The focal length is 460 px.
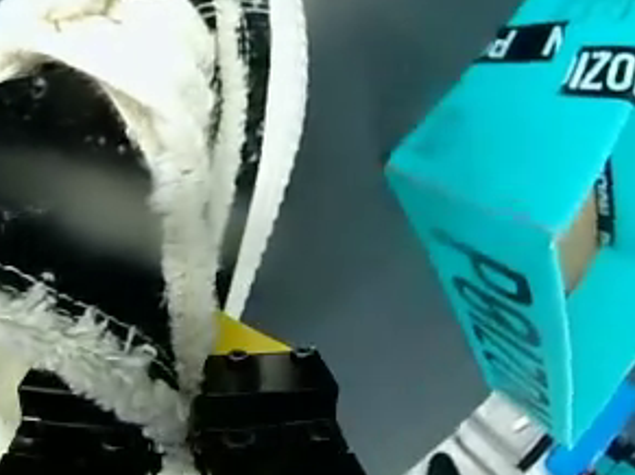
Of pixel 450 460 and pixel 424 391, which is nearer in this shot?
pixel 424 391

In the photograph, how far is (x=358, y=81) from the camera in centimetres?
30.7

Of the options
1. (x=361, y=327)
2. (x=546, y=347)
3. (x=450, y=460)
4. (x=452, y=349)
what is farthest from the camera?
(x=450, y=460)

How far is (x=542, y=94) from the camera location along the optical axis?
281 millimetres

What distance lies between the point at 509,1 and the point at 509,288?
24.9 cm

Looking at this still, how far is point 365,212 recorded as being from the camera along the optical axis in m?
0.35

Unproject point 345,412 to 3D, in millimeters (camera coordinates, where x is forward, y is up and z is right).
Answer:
(438, -174, 37)

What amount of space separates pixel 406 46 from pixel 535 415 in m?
0.42

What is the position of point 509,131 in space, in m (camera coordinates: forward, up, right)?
(0.281, 0.061, 0.129)

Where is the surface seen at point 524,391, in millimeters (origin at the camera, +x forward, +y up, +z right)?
(438, -168, 227)

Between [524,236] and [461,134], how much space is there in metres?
0.10

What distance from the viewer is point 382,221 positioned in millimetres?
362

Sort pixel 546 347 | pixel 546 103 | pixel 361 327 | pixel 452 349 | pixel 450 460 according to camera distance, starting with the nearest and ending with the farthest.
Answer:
pixel 546 103, pixel 546 347, pixel 361 327, pixel 452 349, pixel 450 460

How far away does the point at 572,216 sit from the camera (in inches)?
8.59

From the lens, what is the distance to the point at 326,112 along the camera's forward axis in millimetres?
303

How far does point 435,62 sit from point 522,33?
0.09 metres

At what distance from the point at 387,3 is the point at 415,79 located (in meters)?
0.06

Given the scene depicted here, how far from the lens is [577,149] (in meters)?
0.24

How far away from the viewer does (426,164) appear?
0.31 metres

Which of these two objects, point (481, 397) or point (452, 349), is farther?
point (481, 397)

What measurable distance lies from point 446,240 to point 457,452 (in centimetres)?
105.5

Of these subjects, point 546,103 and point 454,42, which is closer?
point 546,103

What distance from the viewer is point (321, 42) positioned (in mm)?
283
